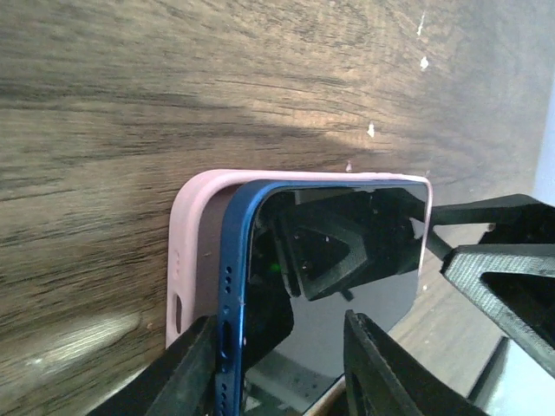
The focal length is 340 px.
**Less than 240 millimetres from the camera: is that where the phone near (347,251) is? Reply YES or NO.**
YES.

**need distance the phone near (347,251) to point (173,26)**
The distance is about 85 millimetres.

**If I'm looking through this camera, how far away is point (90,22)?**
It's 69 millimetres away.

